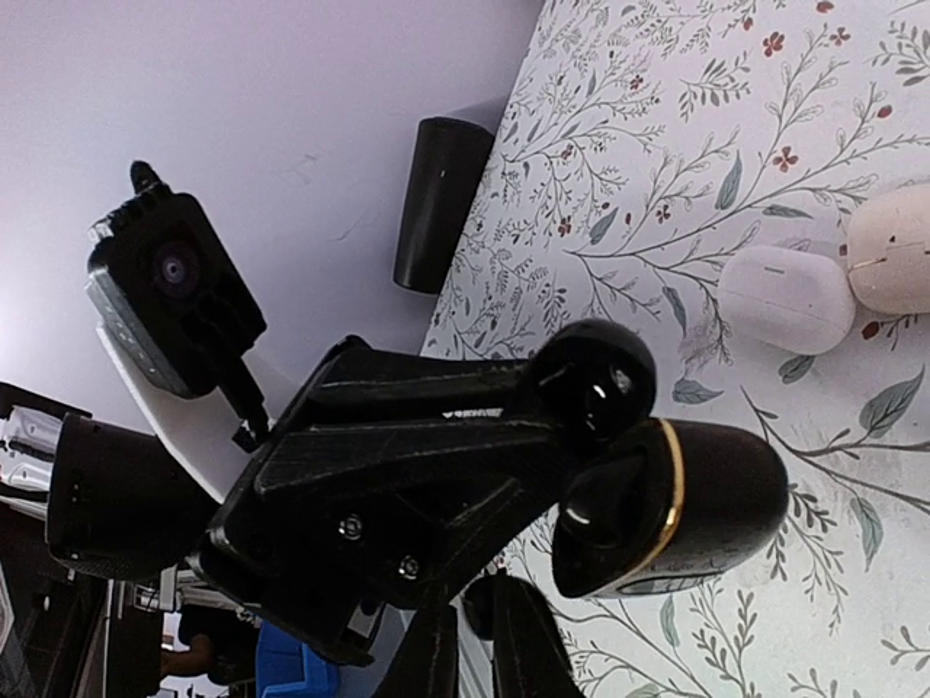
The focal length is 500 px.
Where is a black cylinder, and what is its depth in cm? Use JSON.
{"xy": [454, 149], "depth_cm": 54.5}
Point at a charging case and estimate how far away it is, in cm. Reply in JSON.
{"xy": [786, 298], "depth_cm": 16.1}
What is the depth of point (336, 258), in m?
0.62
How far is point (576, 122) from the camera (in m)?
0.39
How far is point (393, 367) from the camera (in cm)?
13.4
